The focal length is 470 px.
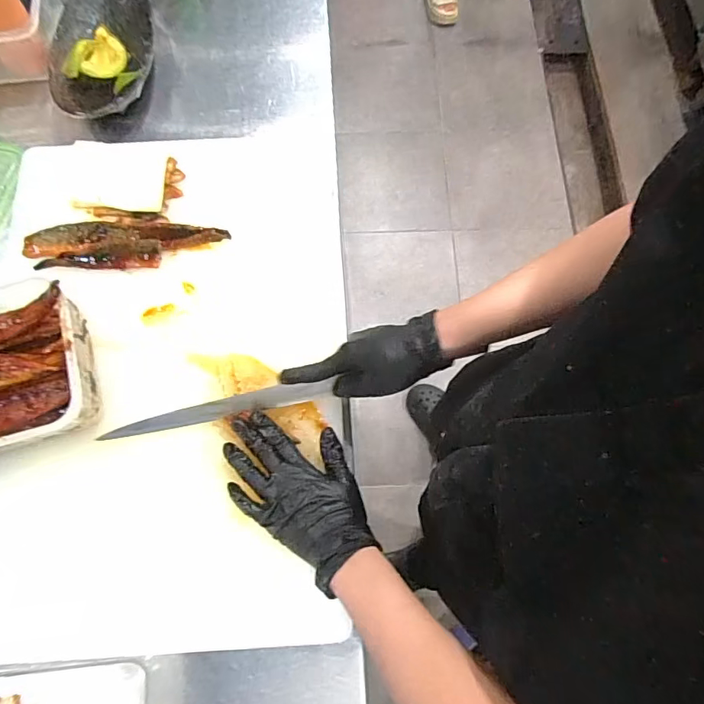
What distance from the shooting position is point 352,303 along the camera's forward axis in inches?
59.06

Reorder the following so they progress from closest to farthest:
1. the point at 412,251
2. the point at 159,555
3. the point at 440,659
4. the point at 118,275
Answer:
the point at 440,659 → the point at 159,555 → the point at 118,275 → the point at 412,251

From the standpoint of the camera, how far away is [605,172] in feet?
5.720

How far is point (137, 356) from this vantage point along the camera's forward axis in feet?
1.760

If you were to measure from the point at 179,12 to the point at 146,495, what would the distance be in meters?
0.724

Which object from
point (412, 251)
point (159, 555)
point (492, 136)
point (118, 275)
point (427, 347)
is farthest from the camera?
point (492, 136)

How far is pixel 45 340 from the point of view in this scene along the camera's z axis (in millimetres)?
520

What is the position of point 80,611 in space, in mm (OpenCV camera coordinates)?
(-274, 262, 477)

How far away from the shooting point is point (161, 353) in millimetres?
542

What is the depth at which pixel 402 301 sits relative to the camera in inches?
59.81

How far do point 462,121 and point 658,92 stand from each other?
73.5cm

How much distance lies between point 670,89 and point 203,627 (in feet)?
7.268

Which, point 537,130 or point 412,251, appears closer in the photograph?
point 412,251

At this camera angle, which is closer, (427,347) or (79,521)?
(427,347)

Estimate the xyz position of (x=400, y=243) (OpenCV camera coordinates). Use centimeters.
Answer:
(16.1, -35.9, 157.2)

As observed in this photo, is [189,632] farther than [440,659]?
Yes

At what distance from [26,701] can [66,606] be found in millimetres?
86

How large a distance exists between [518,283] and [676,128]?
182.9 centimetres

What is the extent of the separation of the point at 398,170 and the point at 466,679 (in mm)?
1596

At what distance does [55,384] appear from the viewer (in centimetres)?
49.1

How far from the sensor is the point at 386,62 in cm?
180.4

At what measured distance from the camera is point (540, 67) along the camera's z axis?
182.8 centimetres

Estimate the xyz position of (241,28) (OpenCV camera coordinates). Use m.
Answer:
(-0.169, -0.497, 0.726)
